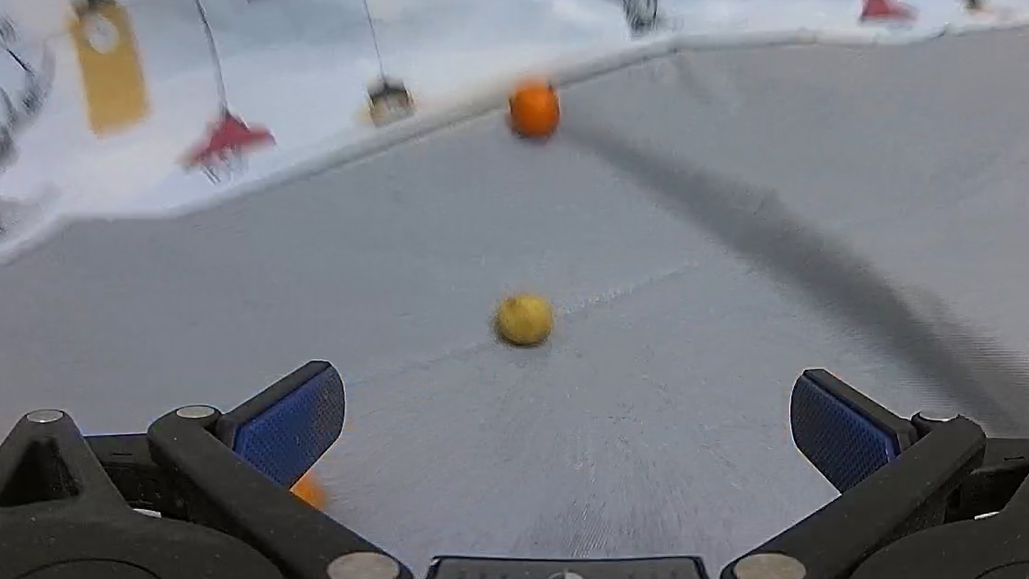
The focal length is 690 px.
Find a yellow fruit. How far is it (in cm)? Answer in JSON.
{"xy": [524, 318], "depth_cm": 31.7}
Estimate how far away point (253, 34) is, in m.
0.504
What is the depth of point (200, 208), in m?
0.432
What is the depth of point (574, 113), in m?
0.472
